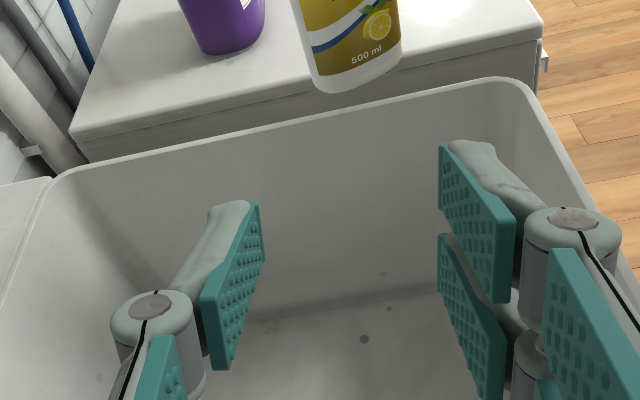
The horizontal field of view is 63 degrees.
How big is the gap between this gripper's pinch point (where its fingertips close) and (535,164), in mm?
390

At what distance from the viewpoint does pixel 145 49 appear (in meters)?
0.70

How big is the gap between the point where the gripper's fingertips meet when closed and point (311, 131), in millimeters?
402

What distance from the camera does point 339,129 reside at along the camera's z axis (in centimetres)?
52.2

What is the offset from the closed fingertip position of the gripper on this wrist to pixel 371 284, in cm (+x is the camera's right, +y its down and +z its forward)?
(6.2, 10.1, 57.8)

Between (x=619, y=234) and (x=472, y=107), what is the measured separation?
0.45 m

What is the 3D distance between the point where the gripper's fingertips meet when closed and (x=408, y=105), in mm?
399

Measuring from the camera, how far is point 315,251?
2.143 feet

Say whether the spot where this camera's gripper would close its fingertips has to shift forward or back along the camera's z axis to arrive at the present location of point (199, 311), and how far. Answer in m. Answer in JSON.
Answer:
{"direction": "back", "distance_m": 0.022}

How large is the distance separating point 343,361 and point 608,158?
3.828ft

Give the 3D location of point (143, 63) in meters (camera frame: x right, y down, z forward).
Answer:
(-0.230, -0.178, 0.680)

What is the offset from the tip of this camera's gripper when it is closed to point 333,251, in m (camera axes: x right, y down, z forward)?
(0.009, 0.051, 0.525)

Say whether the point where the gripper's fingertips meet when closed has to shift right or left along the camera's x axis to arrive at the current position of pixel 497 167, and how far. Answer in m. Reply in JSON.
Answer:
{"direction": "right", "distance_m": 0.032}

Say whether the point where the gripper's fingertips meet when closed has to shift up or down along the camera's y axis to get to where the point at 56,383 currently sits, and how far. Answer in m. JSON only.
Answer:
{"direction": "down", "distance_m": 0.156}

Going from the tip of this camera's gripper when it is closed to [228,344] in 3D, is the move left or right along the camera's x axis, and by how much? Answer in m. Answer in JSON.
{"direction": "left", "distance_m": 0.026}

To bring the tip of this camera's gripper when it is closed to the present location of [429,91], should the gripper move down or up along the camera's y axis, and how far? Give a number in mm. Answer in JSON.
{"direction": "up", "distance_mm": 118}

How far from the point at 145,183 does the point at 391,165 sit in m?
0.26

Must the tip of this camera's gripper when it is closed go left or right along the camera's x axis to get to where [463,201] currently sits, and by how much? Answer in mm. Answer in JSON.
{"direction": "right", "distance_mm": 24}

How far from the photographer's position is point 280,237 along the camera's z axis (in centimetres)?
63.2

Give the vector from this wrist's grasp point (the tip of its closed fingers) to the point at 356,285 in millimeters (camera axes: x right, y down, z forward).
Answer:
(42, 102, 578)
